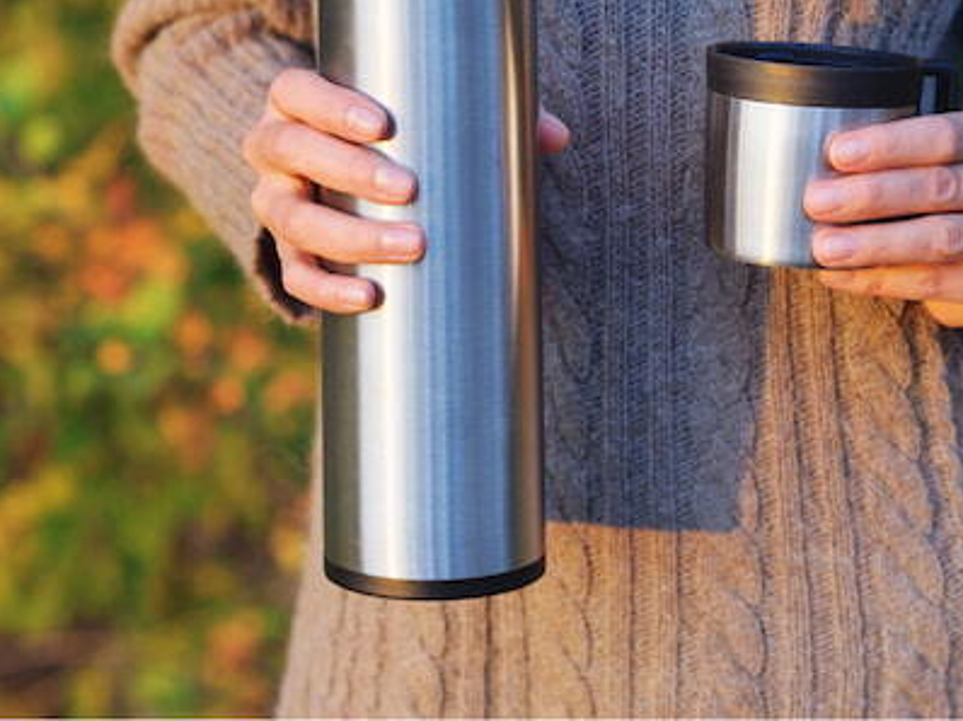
Input: How wide is the metal cup, for grasping purposes? Reply in plain English.
Output: Something like 61mm.
Input: How far away from the viewer does the stainless steel thermos at x=470, y=199 sit? Reply in plain English.
Output: Looks like 1064mm.
Input: How far are the stainless steel thermos at x=470, y=199 and the metal cup at x=794, y=134 from each other? Reply in plain English.
Output: Around 123mm, point to point.
